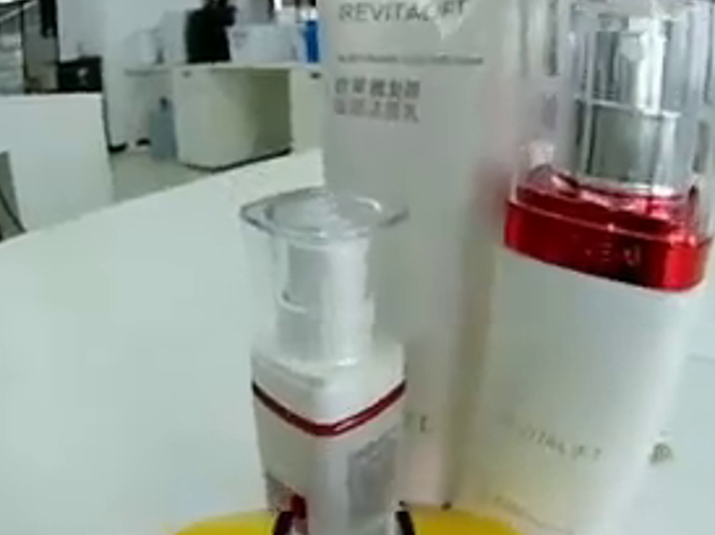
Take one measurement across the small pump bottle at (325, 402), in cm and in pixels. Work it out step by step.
Real size ≈ 3.2 cm
Edges: (255, 407), (406, 398)
Apparent size = √((406 − 255)² + (407 − 398)²) = 151 px
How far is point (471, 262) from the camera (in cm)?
10.9
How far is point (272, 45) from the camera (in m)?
3.208
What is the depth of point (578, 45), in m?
0.083
